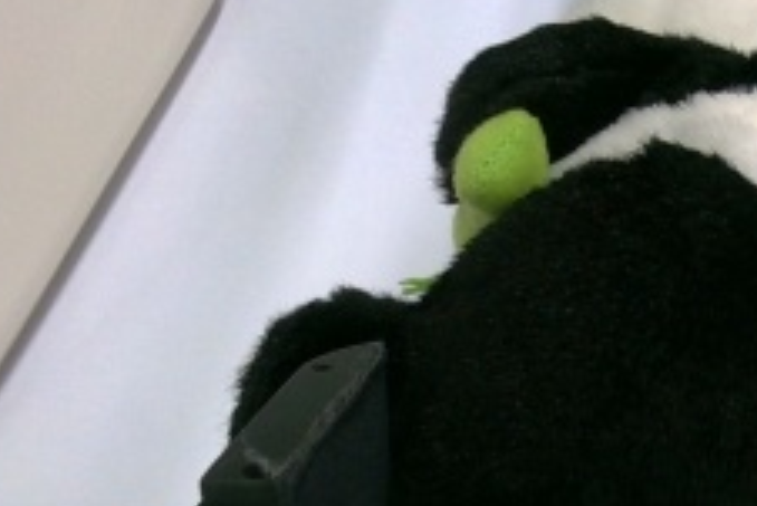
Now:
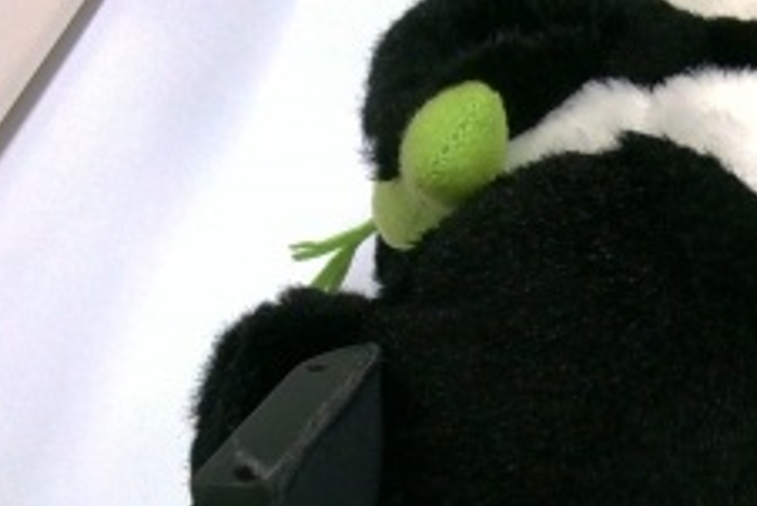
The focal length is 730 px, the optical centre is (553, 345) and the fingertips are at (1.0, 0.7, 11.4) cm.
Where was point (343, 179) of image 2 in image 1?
[431, 211]
